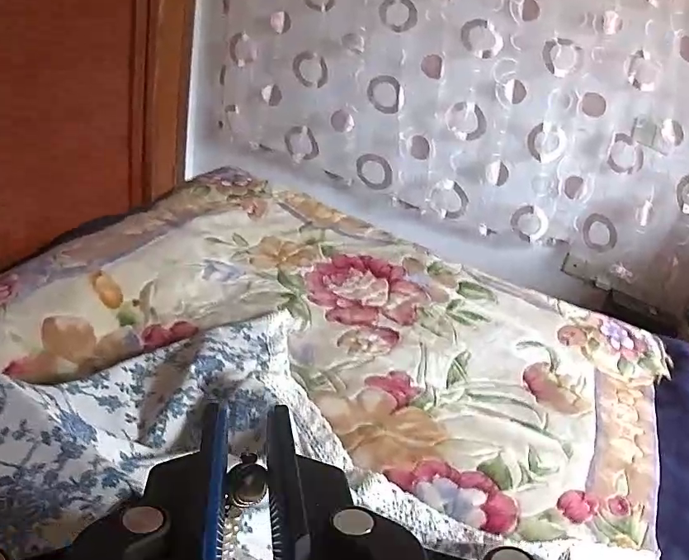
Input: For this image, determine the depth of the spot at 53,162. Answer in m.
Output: 0.98
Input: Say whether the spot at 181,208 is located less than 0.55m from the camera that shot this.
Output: Nope
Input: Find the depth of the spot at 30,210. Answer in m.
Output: 0.95
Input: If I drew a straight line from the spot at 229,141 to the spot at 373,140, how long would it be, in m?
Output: 0.67
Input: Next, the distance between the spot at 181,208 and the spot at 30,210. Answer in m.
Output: 0.39
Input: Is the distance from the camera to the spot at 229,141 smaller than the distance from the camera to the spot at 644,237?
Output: Nope
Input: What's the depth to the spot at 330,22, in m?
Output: 1.82
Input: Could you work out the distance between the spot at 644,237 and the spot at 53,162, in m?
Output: 1.95
